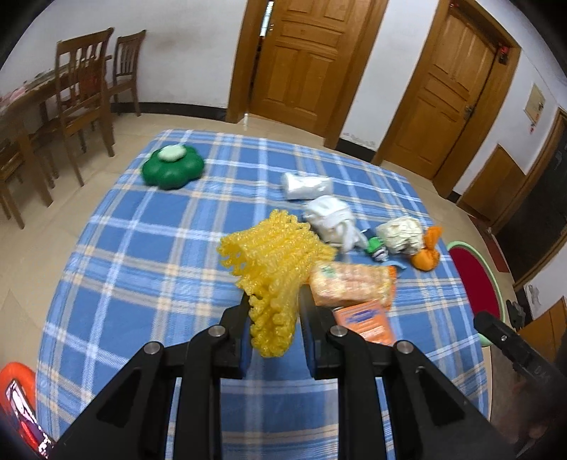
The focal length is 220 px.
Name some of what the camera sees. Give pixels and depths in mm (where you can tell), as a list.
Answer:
- orange bag (427,253): 257 mm
- red bin (475,280)
- checked cloth (149,248): 205 mm

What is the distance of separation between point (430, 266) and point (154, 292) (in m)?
0.34

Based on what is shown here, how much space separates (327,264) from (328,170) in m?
0.23

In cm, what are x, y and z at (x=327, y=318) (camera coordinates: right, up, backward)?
(2.0, -3.7, -8.8)

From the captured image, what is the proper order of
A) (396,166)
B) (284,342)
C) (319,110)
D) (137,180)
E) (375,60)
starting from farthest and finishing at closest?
(396,166)
(319,110)
(375,60)
(137,180)
(284,342)

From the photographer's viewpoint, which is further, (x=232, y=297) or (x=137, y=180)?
(x=137, y=180)

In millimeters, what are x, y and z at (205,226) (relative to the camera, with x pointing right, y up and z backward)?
(-86, 8, -240)

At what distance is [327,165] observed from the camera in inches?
15.35

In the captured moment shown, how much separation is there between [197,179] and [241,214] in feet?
0.30

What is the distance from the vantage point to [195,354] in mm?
63

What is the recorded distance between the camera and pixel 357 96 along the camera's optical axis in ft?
4.47

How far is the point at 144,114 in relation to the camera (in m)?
1.65

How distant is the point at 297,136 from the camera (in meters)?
1.76

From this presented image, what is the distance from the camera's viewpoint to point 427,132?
159.4cm

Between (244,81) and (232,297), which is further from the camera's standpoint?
(244,81)

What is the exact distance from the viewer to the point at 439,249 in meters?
0.31

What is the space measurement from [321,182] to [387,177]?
22.5 cm

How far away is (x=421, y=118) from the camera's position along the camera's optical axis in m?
1.50
